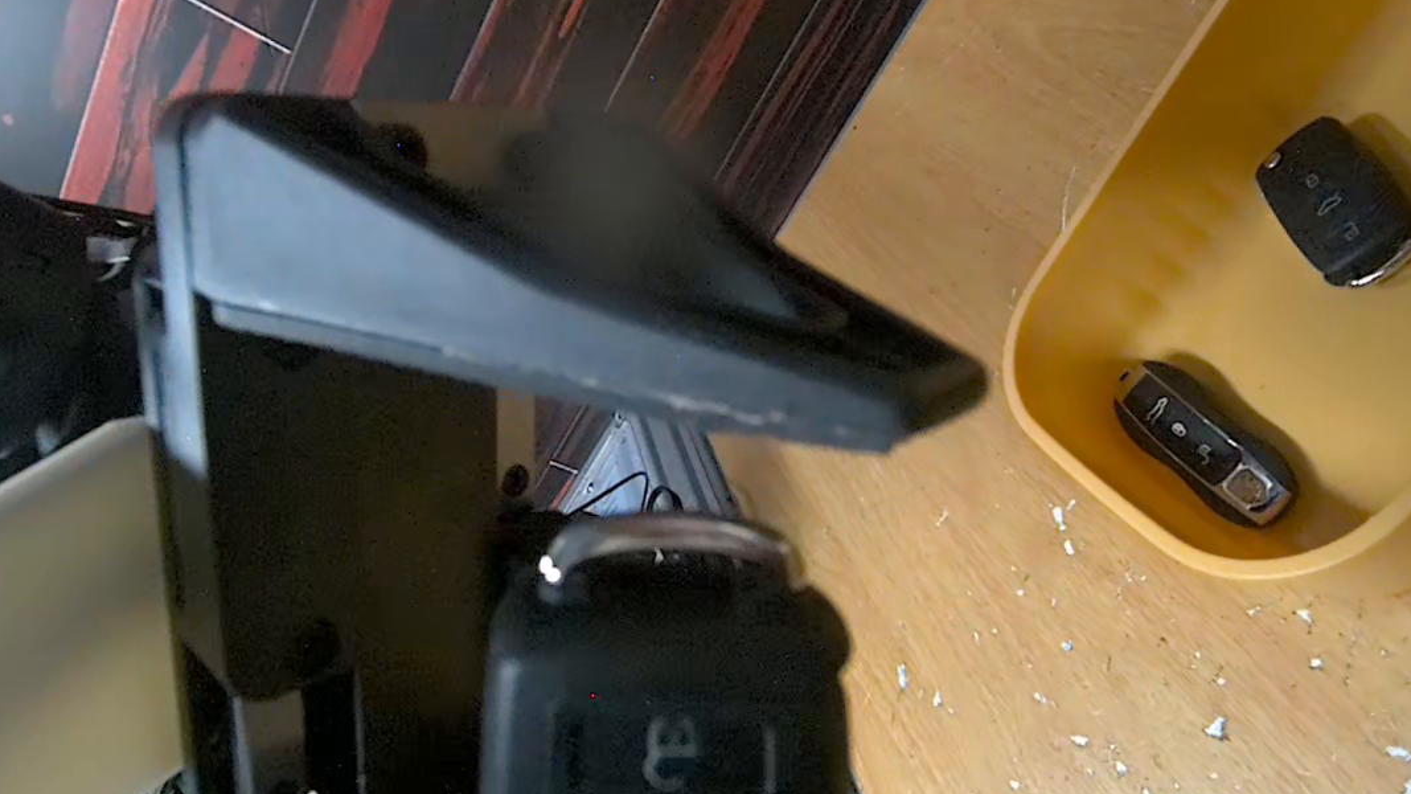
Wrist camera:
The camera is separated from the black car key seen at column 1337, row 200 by 321 millimeters.
